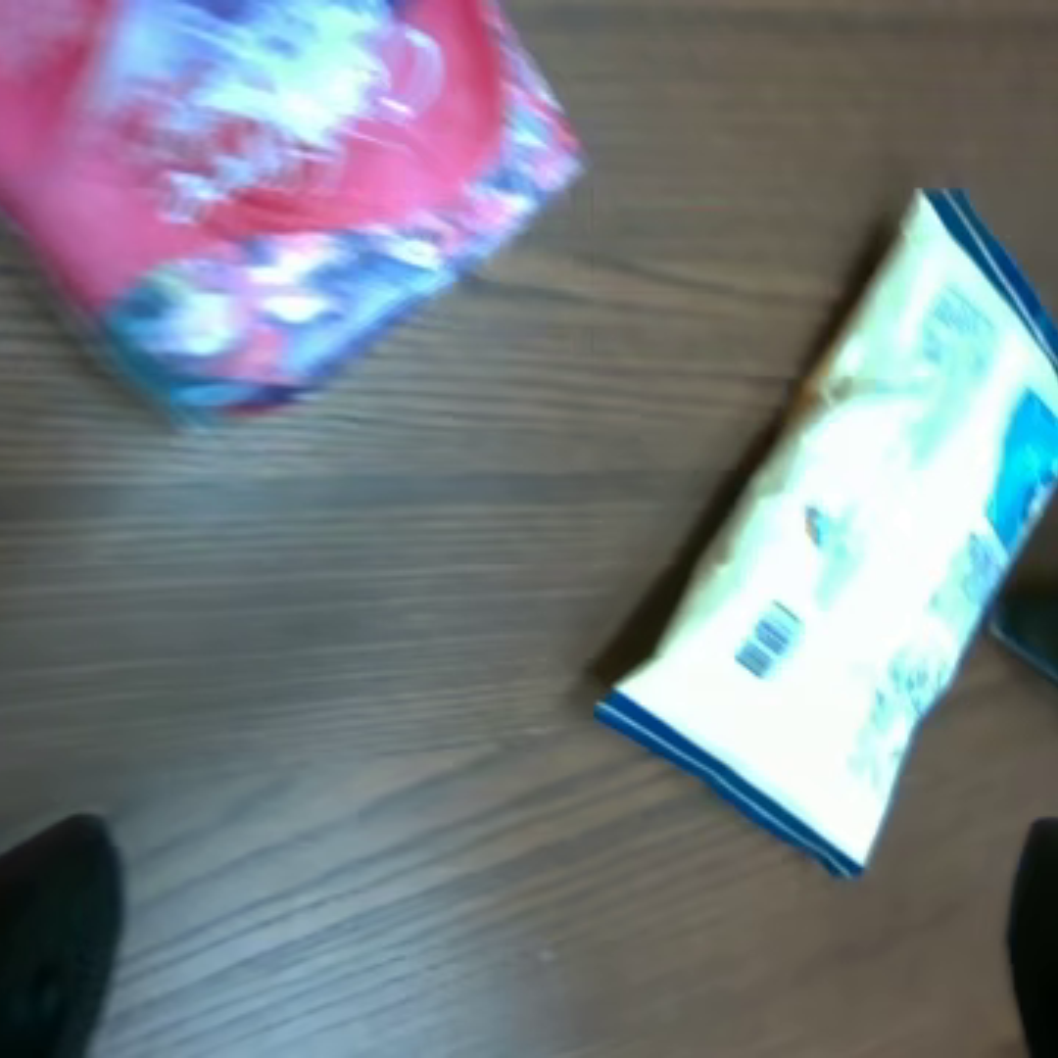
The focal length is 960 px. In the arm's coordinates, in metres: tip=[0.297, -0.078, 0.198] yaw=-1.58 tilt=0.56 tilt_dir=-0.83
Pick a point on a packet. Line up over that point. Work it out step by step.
Packet: at (786, 689)
Where the gripper would land: (251, 584)
Gap right in the picture ≈ 0.170 m
Gap up in the picture ≈ -0.039 m
Picture right, in the arm's axes = (cos(yaw), sin(yaw)) = (cos(-1.58), sin(-1.58)) = (-0.009, -1.000)
Picture up, in the arm's axes = (-sin(yaw), cos(yaw)) = (1.000, -0.009)
Move = gap right × picture right + gap up × picture up = 0.170 × (-0.009, -1.000) + (-0.039) × (1.000, -0.009) = (-0.041, -0.170) m
New position = tip + move = (0.297, -0.078) + (-0.041, -0.170) = (0.256, -0.248) m
Length of the move = √((-0.041)² + (-0.170)²) = 0.175 m
Lined up to begin with (within 0.02 m)? 0.175 ≥ 0.02, so no
